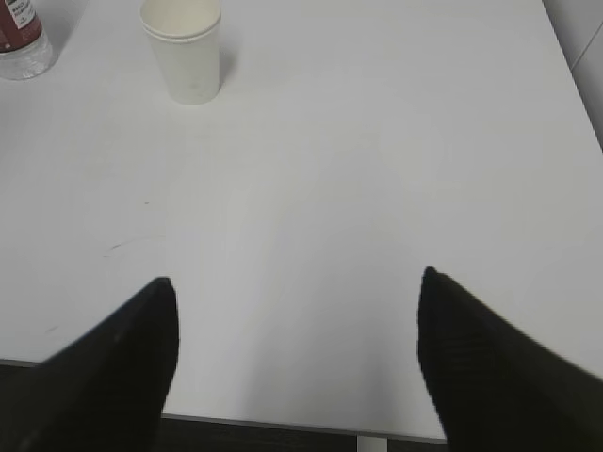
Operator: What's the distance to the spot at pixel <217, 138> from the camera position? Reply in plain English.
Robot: I'd estimate 45.0 centimeters.
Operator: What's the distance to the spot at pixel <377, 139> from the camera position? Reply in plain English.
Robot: I'd estimate 46.3 centimeters.
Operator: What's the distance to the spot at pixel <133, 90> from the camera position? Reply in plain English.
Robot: I'd estimate 48.0 centimeters.
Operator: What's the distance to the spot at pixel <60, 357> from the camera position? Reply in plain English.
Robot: I'd estimate 8.1 centimeters.
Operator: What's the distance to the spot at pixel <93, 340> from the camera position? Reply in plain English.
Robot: I'd estimate 8.6 centimeters.
